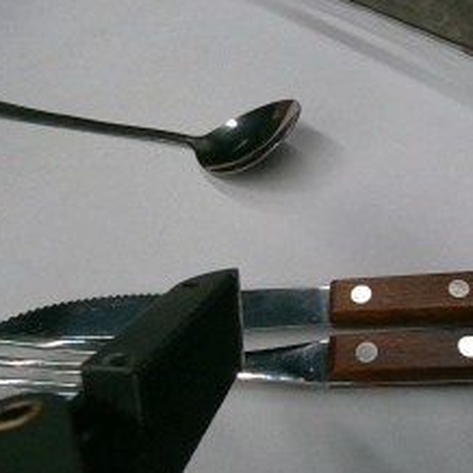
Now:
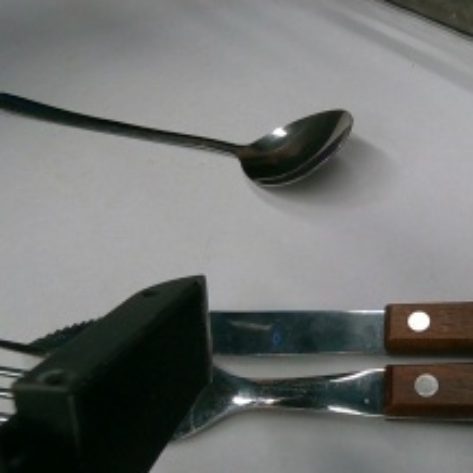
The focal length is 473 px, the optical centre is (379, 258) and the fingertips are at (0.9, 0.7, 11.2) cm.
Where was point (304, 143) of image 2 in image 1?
[256, 132]
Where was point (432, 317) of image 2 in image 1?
[374, 290]
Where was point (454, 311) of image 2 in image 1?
[394, 283]
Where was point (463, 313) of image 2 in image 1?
[402, 285]
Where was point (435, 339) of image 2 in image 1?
[375, 310]
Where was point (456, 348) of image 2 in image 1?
[396, 317]
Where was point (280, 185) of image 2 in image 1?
[232, 172]
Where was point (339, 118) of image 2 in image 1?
[289, 107]
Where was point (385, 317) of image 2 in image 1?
[330, 292]
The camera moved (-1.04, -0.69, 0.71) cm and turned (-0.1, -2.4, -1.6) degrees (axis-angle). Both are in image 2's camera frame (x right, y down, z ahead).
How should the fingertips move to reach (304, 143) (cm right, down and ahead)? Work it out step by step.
Same point in image 1: (256, 132)
Lens distortion: small
Corrected for the turn = (256, 132) rotated by (0.1, 2.4, 1.6) degrees = (280, 129)
Disparity in x = 280 − 304 = -24 px
Pixels from centre = 280 − 379 = -99 px
Depth = (focal length × move right − pixels from centre × move ahead) ÷ disparity = (473 × (-1.04) − (-99) × 0.71) ÷ (-24) = (-491.92 − (-70.29)) ÷ (-24) = -421.63 ÷ (-24) = 17.6 cm
Right of the camera = (x − centre x) × depth ÷ focal length = (304 − 379) × 17.6 ÷ 473 = -2.8 cm
Down from the camera = (y − centre y) × depth ÷ focal length = (143 − 258) × 17.6 ÷ 473 = -4.3 cm
Offset = (right, down, depth) − fingertips = (-2.8, -4.3, 17.6) − (0.9, 0.7, 11.2) = (-3.7, -5.0, 6.4) cm
Between the fingers? no
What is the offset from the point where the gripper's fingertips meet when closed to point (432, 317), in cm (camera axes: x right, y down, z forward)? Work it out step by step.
Same point in image 1: (374, 290)
Lens distortion: small
Corrected for the turn = (374, 290) rotated by (0.1, 2.4, 1.6) degrees = (393, 289)
Disparity in x = 393 − 432 = -39 px
Pixels from centre = 393 − 379 = 14 px
Depth = (focal length × move right − pixels from centre × move ahead) ÷ disparity = (473 × (-1.04) − 14 × 0.71) ÷ (-39) = (-491.92 − 9.94) ÷ (-39) = -501.86 ÷ (-39) = 12.9 cm
Right of the camera = (x − centre x) × depth ÷ focal length = (432 − 379) × 12.9 ÷ 473 = 1.4 cm
Down from the camera = (y − centre y) × depth ÷ focal length = (317 − 258) × 12.9 ÷ 473 = 1.6 cm
Offset = (right, down, depth) − fingertips = (1.4, 1.6, 12.9) − (0.9, 0.7, 11.2) = (0.5, 0.9, 1.7) cm
Between the fingers? maybe
